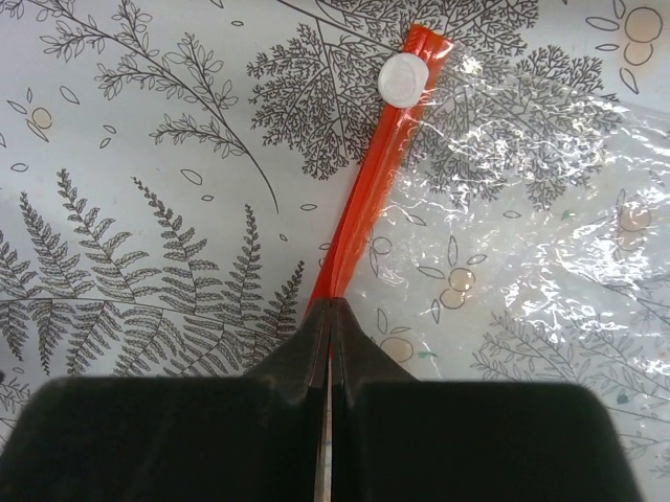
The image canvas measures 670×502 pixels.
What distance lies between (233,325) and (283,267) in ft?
0.10

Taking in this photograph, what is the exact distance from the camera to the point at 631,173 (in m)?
0.14

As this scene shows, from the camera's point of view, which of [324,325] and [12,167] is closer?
[324,325]

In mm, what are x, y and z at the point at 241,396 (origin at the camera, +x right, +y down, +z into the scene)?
(-8, 11, 33)

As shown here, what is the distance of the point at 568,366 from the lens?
0.15 meters

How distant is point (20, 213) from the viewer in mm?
158

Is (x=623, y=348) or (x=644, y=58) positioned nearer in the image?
(x=644, y=58)

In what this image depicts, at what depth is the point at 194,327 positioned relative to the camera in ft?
0.54

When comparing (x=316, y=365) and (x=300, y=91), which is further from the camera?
(x=300, y=91)

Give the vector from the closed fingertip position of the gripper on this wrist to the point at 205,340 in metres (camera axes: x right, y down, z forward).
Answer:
(-0.051, 0.015, 0.016)

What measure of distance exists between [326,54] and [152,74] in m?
0.06

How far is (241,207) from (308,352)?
7.4 centimetres

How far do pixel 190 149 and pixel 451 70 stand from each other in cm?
9.3

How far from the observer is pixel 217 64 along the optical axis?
0.453ft

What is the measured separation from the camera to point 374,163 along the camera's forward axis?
140mm

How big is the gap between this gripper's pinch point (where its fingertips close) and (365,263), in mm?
21

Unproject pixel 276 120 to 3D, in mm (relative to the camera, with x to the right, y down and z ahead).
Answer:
(-20, -46, 141)

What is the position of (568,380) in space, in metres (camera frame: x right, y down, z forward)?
(0.089, 0.048, 0.155)

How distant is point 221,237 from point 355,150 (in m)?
0.06

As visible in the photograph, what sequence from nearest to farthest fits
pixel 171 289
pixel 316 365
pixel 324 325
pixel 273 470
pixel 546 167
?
1. pixel 273 470
2. pixel 316 365
3. pixel 324 325
4. pixel 546 167
5. pixel 171 289

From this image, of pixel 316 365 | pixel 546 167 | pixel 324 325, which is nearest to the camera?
pixel 316 365

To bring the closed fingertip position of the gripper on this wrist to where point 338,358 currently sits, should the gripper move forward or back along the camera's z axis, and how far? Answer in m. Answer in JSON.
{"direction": "back", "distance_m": 0.057}

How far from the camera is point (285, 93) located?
13.9 centimetres

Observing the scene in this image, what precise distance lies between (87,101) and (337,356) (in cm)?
12.9

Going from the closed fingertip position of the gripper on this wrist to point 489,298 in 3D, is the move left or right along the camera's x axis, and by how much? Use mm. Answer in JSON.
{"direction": "right", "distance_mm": 58}

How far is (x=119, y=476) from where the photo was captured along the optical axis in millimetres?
30

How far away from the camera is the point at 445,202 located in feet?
0.47
